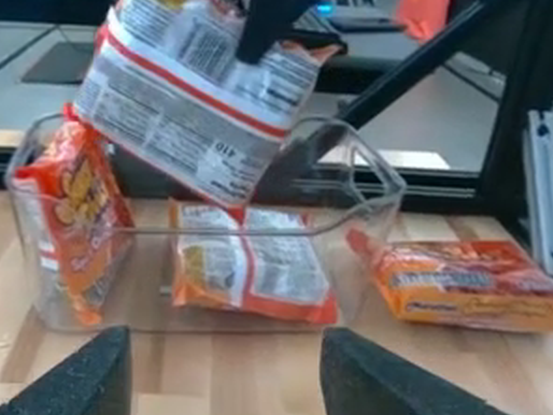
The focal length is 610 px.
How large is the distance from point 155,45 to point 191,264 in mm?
135

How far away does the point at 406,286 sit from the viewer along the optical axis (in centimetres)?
42.7

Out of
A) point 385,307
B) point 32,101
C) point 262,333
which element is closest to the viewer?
point 262,333

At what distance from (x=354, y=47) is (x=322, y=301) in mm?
699

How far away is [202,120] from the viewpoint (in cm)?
35.9

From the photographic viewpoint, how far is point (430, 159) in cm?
75.5

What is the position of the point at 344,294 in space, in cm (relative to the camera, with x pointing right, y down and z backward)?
(4.4, 5.9, -42.1)

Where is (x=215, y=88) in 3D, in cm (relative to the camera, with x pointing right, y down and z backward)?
(-3.6, -6.8, -35.2)

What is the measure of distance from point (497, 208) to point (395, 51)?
0.491m

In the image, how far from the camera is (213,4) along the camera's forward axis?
34.0 cm

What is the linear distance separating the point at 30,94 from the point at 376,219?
3423 millimetres

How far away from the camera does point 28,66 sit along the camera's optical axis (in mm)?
3948

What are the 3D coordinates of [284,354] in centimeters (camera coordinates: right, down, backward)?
(0.4, 9.6, -39.6)

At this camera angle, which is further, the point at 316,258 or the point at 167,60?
the point at 316,258

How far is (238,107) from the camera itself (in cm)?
35.6

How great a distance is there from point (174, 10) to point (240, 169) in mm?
98

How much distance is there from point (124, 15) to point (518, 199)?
424 mm

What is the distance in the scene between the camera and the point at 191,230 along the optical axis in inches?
14.33

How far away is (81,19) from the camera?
928 millimetres

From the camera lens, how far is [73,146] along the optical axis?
0.400 m

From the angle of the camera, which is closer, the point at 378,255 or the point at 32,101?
the point at 378,255

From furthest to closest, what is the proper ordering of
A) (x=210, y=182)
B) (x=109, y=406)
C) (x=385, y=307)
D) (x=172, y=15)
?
(x=385, y=307)
(x=210, y=182)
(x=172, y=15)
(x=109, y=406)

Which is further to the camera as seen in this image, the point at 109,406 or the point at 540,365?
the point at 540,365
